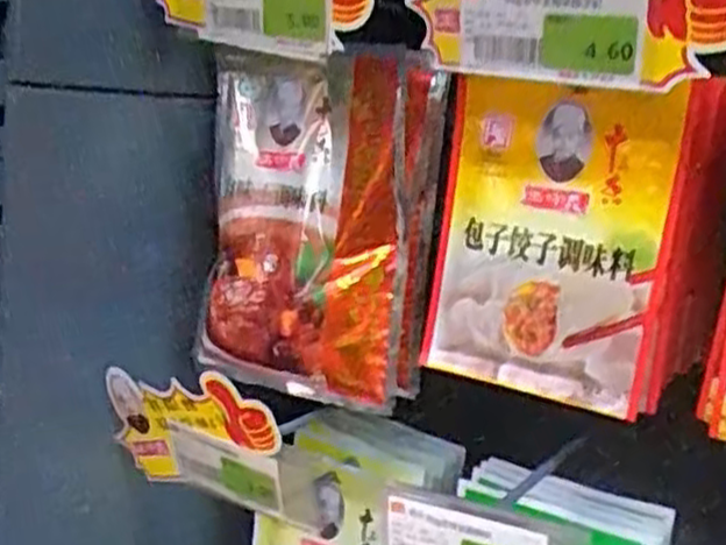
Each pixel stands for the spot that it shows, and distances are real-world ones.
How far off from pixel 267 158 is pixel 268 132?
16mm

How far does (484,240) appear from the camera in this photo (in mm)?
461

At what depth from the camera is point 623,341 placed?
0.44 meters

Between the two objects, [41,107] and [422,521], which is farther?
[41,107]

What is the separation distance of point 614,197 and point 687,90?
59 millimetres

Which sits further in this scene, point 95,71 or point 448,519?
point 95,71

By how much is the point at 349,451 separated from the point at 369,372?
10.7cm

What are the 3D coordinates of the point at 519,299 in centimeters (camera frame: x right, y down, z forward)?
(8.2, 1.4, 46.1)

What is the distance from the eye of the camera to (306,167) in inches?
19.69

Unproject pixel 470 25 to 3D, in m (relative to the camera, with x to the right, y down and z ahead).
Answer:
(0.046, -0.105, 0.373)

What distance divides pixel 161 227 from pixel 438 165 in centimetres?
23.6

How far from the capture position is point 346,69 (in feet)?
1.60

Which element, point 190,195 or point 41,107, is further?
point 190,195

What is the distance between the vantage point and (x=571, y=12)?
350 millimetres

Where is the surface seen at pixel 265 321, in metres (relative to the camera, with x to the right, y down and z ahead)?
(-0.057, 0.029, 0.513)

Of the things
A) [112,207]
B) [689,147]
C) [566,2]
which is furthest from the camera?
[112,207]

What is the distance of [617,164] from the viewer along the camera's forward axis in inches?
16.76

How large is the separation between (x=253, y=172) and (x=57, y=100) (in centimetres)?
11.5

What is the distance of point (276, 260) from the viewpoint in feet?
1.66

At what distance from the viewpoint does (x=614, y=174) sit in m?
0.43

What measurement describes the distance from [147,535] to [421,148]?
1.510ft

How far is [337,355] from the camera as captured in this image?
0.51 m

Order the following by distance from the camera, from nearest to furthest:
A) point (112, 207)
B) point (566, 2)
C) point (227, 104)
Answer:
point (566, 2) < point (227, 104) < point (112, 207)
